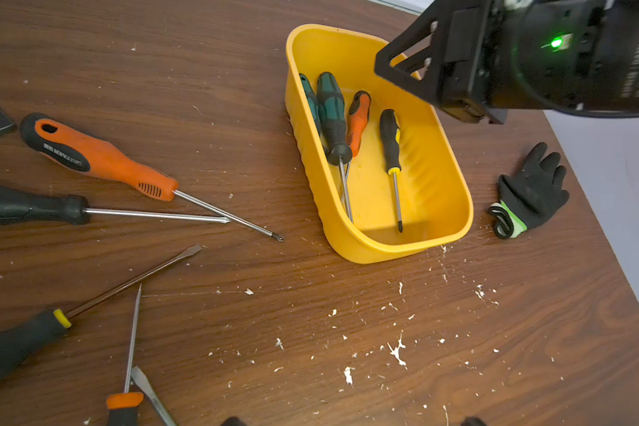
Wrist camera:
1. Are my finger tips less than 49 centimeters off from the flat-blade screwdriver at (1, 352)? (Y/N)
Y
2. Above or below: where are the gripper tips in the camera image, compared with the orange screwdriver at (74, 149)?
below
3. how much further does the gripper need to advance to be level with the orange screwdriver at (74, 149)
about 6.5 inches
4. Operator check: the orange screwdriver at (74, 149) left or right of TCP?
left
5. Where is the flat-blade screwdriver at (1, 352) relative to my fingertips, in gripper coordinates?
8.1 inches to the left, 1.5 inches down, 2.7 inches forward
